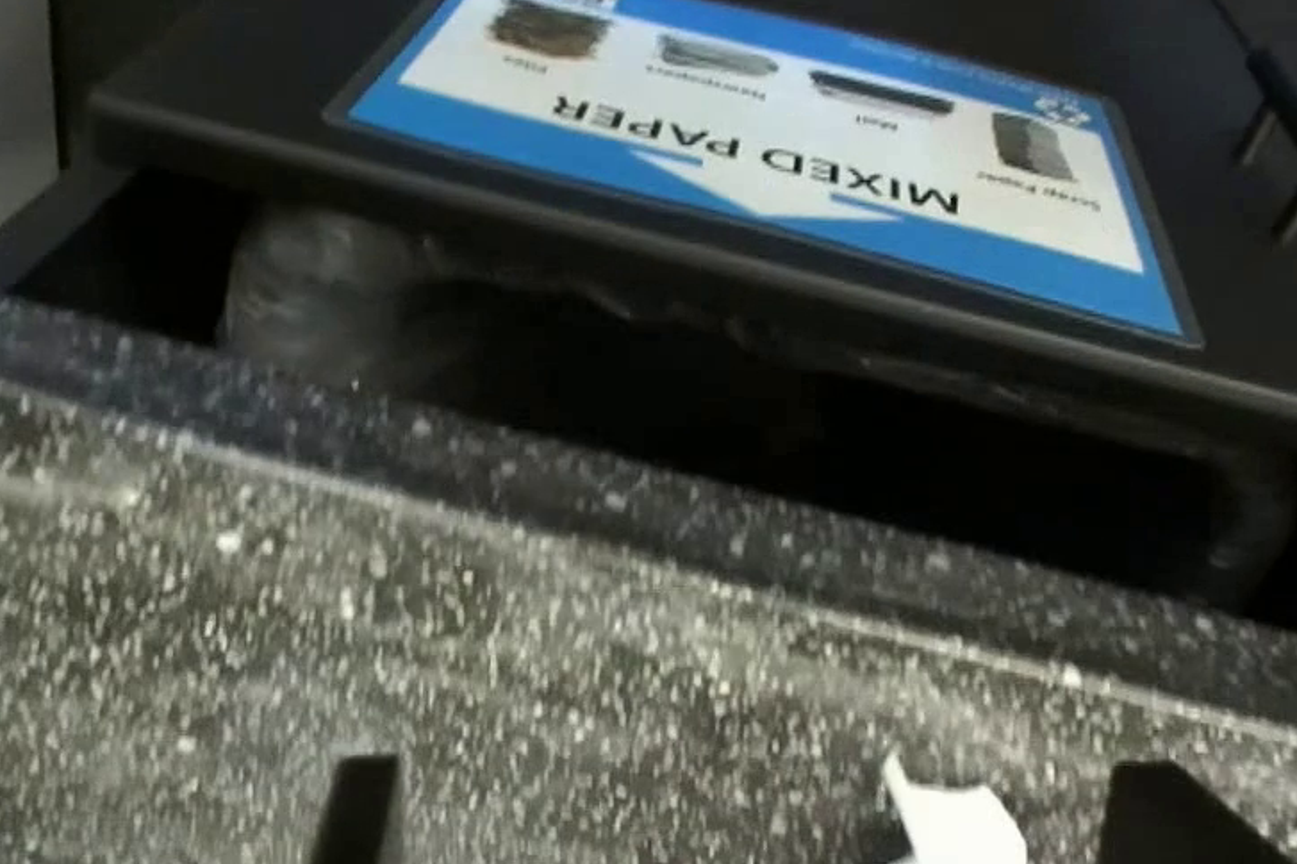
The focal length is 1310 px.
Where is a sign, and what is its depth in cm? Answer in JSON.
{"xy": [782, 124], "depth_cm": 49.1}
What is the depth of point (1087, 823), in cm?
28.9
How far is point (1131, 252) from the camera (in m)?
0.455
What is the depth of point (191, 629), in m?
0.307
